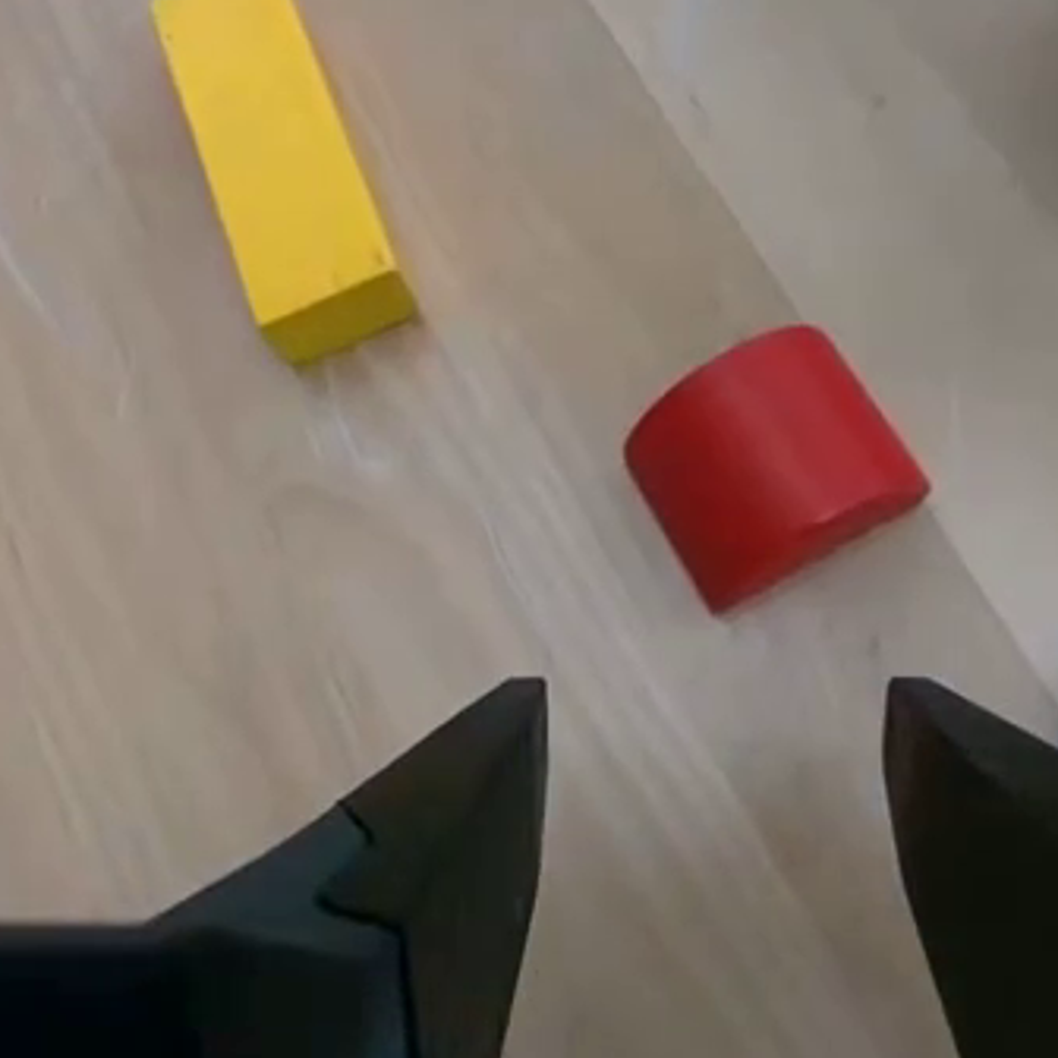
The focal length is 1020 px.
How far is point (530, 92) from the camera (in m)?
0.187
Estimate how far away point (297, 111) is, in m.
0.172
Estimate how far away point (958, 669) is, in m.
0.151
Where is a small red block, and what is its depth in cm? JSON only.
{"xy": [773, 467], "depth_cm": 14.1}
